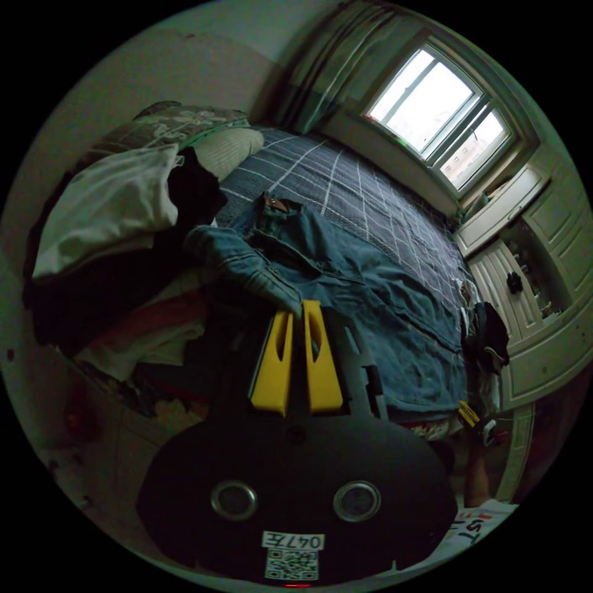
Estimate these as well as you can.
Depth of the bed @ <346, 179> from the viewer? 33.4 inches
